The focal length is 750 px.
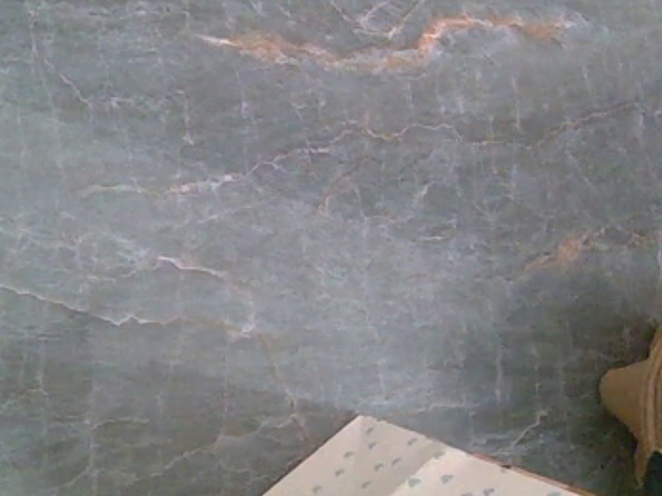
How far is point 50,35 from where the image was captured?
233 mm

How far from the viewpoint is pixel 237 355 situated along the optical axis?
261 mm

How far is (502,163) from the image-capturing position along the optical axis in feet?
1.061

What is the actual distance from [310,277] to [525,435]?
12.2 centimetres

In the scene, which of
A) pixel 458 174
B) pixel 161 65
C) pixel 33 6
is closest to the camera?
pixel 33 6

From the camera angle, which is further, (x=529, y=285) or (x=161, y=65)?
(x=529, y=285)

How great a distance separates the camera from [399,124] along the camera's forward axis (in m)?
0.298

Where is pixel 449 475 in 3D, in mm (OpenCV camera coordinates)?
(33, 64, 216)

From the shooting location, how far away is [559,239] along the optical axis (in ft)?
1.109

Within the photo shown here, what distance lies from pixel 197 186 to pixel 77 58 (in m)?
0.057

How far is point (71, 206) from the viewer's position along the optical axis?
23.5 cm

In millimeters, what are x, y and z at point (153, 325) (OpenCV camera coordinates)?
(-59, 25, 247)

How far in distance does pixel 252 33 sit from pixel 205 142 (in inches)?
1.77

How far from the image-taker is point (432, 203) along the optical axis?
304 mm

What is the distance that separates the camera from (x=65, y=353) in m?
0.233

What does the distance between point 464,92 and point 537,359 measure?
118mm

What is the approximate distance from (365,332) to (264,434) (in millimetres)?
54

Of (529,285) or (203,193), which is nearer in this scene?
(203,193)

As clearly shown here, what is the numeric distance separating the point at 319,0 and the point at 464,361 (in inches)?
6.06

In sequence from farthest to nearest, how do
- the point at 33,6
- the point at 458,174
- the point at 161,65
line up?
the point at 458,174 → the point at 161,65 → the point at 33,6

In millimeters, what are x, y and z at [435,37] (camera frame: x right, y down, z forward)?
(43, -87, 309)

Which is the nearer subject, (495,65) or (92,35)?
(92,35)

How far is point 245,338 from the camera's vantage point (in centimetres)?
26.3
